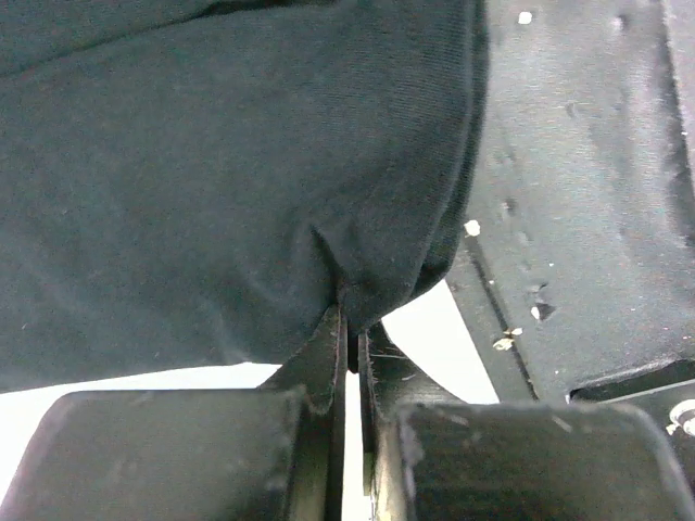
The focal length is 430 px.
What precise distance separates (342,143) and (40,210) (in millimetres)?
109

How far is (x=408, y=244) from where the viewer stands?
12.7cm

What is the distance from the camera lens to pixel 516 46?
107mm

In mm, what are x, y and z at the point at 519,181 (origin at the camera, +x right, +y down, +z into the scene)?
(49, -23, 124)

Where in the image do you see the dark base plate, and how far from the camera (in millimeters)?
(586,217), 126 millimeters

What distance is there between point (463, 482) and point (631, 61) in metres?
0.12

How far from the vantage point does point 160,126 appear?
12.8cm

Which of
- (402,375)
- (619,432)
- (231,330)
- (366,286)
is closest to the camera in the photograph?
(619,432)

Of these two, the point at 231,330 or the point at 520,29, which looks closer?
the point at 520,29

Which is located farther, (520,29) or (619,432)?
(520,29)

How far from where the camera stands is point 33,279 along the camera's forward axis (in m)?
0.16

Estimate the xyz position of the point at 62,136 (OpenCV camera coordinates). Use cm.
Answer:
(-9.2, -4.0, 13.3)

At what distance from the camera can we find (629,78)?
0.11 meters

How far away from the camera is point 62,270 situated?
0.509 feet

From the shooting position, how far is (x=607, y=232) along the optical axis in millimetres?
127

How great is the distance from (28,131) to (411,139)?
12.0cm

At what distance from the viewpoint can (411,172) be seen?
12.3 centimetres

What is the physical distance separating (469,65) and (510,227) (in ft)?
0.16
